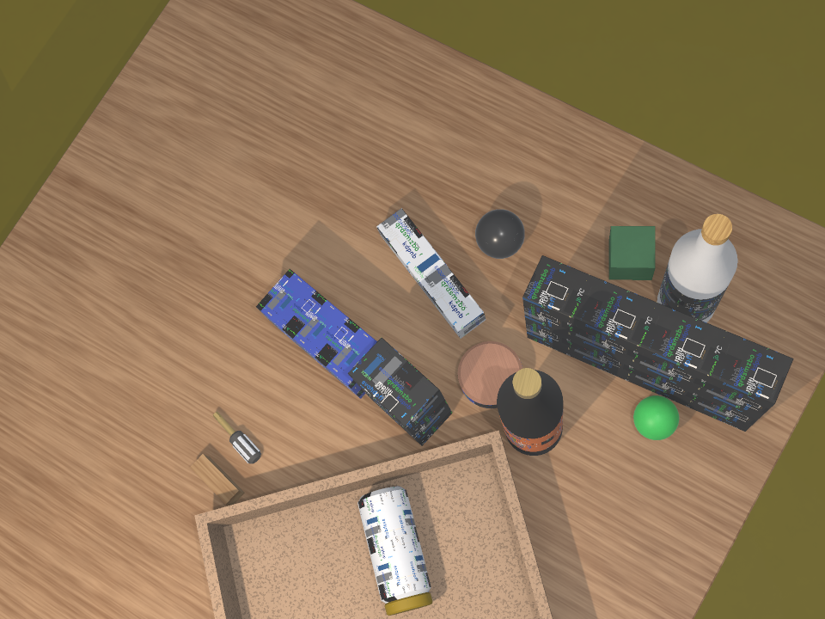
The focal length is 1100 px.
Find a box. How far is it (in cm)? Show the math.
Pixel: (401, 391)
Endpoints: (383, 410), (420, 371)
Span in the image = √((420 - 383)² + (410 - 371)²) = 54 px
Real span ≈ 6.3 cm
Depth = focal length × real span / span in the image = 1100 × 6.3 / 54 = 128.3 cm
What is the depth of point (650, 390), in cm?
142.8
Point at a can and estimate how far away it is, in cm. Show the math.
Pixel: (486, 371)
Endpoints: (469, 399), (504, 344)
Span in the image = √((504 - 469)² + (399 - 344)²) = 65 px
Real span ≈ 8.6 cm
Depth = focal length × real span / span in the image = 1100 × 8.6 / 65 = 145.5 cm
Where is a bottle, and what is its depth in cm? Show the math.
Pixel: (531, 411)
Endpoints: (498, 411), (562, 411)
Span in the image = 562 - 498 = 64 px
Real span ≈ 7.2 cm
Depth = focal length × real span / span in the image = 1100 × 7.2 / 64 = 123.8 cm
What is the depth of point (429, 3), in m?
2.57
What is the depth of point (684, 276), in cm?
126.3
